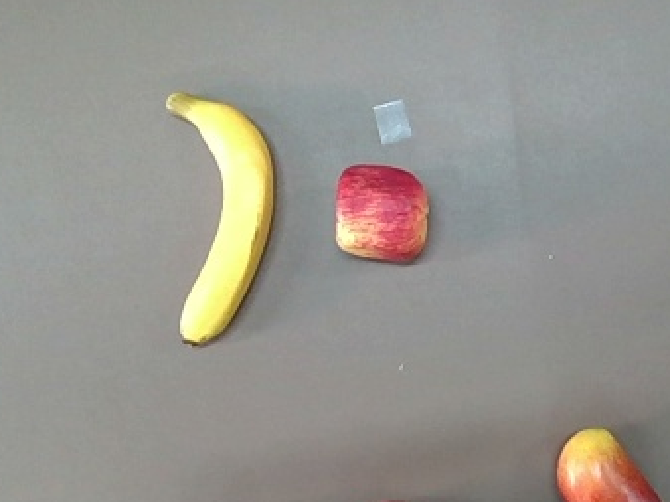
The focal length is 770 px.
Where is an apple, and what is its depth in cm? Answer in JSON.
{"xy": [382, 212], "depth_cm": 54.3}
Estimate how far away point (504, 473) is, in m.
0.632
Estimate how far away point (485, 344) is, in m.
0.617
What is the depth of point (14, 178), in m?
0.601
